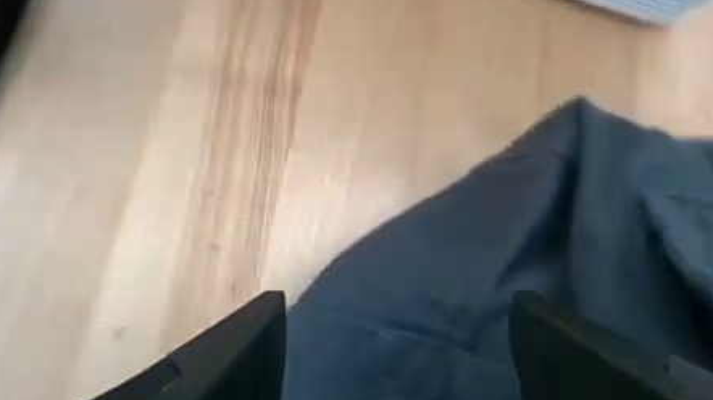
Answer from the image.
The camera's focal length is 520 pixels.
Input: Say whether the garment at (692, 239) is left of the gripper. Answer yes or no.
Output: No.
